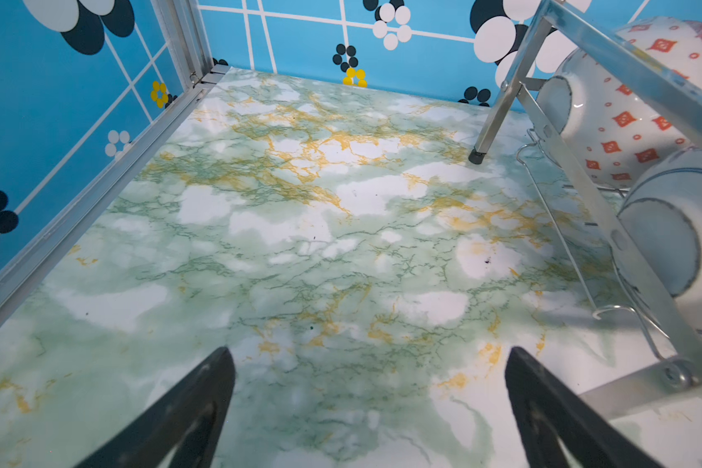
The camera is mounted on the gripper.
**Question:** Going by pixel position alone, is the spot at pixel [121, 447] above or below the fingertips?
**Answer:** The spot at pixel [121, 447] appears below the fingertips in the image.

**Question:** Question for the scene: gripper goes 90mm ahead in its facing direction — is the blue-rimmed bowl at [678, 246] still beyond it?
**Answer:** nope

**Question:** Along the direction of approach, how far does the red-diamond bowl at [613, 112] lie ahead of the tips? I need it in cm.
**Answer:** Close to 13cm.

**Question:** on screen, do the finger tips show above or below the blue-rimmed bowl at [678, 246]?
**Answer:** In the image, the finger tips are below the blue-rimmed bowl at [678, 246].

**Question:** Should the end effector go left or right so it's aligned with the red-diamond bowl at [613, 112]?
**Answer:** Pretty sure it's right.

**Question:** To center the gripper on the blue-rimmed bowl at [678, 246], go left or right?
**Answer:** Going by the photo, right.

